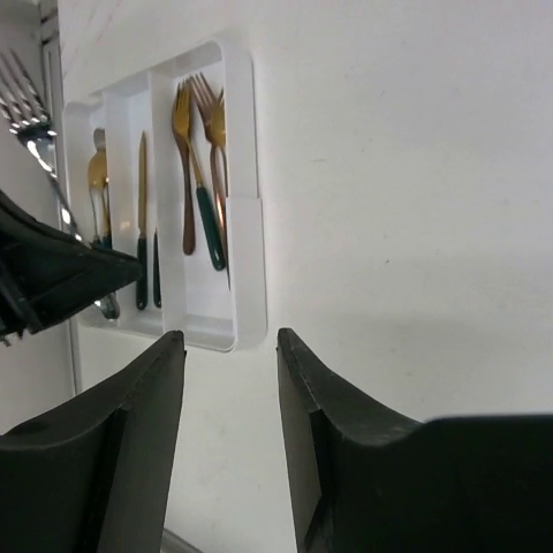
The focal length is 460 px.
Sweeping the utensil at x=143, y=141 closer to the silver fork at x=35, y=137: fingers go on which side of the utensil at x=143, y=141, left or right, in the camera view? Right
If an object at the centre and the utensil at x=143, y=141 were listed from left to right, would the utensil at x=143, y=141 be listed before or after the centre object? Before
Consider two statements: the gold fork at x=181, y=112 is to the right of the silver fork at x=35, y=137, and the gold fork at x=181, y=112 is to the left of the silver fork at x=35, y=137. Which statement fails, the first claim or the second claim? The second claim
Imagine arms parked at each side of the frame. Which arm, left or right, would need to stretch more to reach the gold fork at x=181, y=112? Right
